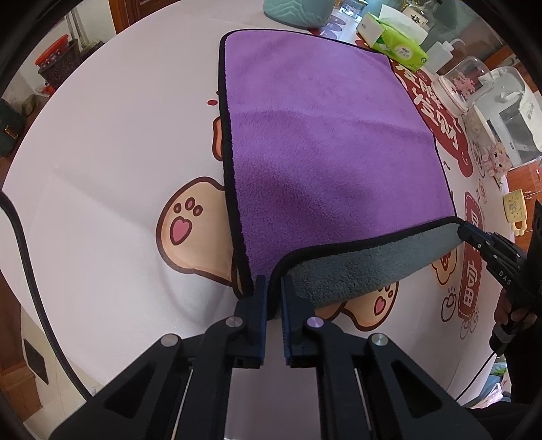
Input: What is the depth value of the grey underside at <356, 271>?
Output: 14.5 centimetres
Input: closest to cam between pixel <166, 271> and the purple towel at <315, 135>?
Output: pixel <166, 271>
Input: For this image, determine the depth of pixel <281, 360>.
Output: 13.5 centimetres
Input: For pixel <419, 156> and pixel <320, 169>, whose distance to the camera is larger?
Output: pixel <419, 156>
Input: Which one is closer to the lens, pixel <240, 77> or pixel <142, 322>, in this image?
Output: pixel <142, 322>
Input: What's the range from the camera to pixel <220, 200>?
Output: 14.5 centimetres
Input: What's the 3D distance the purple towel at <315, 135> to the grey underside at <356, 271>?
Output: 11.8 centimetres
